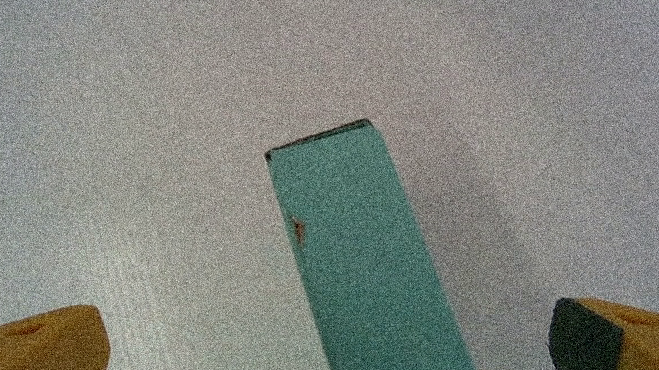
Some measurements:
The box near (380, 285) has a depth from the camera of 0.132 m.
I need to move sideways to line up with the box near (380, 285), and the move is 0.013 m to the right.
